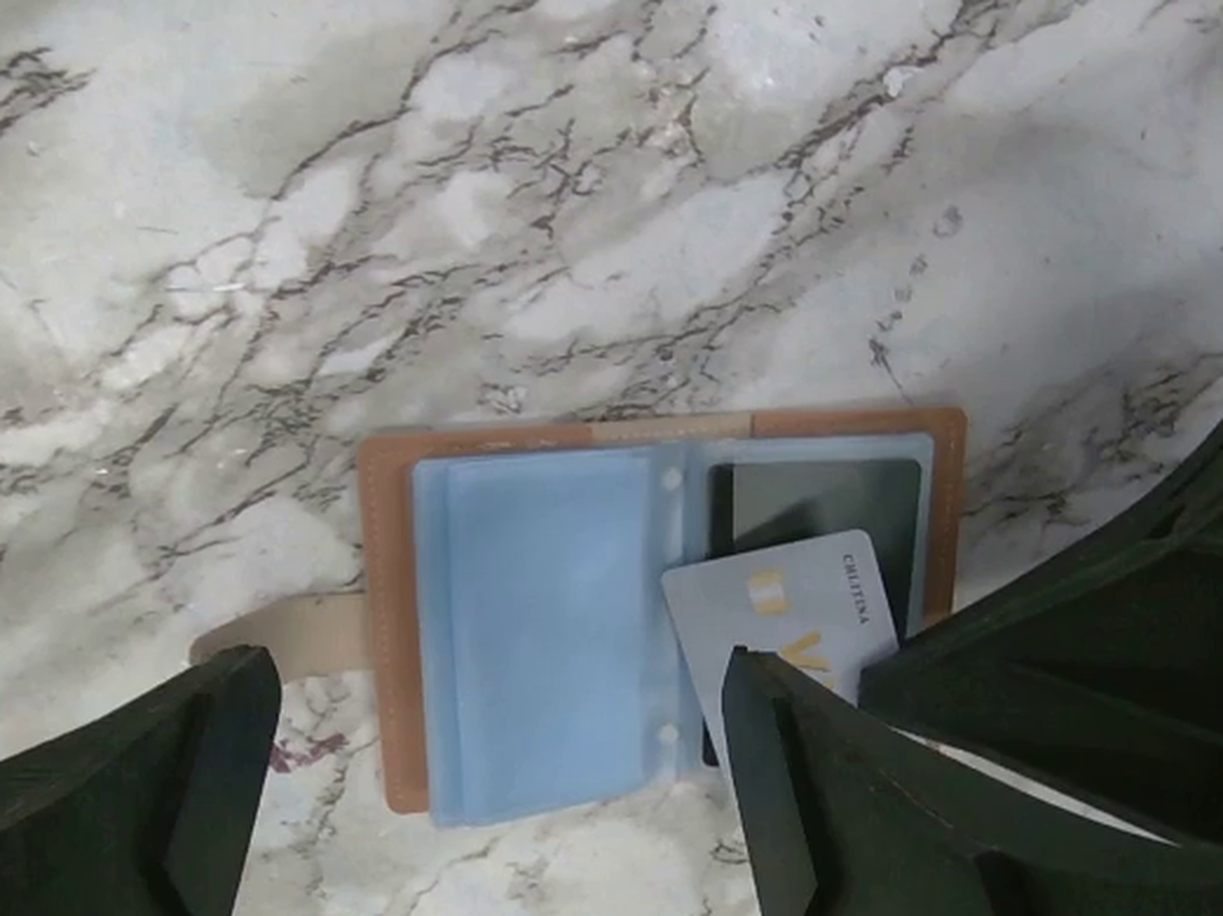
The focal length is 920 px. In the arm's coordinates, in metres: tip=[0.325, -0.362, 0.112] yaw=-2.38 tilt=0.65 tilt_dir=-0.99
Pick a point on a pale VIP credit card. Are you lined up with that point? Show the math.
Pale VIP credit card: pixel (804, 603)
Going straight down, the gripper lands at: (466, 554)
Gap right in the picture ≈ 0.082 m
Gap up in the picture ≈ -0.011 m
Picture right, in the arm's axes = (cos(yaw), sin(yaw)) = (cos(-2.38), sin(-2.38)) = (-0.724, -0.690)
Picture up, in the arm's axes = (-sin(yaw), cos(yaw)) = (0.690, -0.724)
Move = gap right × picture right + gap up × picture up = 0.082 × (-0.724, -0.690) + (-0.011) × (0.690, -0.724) = (-0.067, -0.049) m
Goal = tip + move = (0.325, -0.362) + (-0.067, -0.049) = (0.258, -0.411) m
Length of the move = √((-0.067)² + (-0.049)²) = 0.083 m
Lined up (within 0.02 m)? 0.083 ≥ 0.02, so no
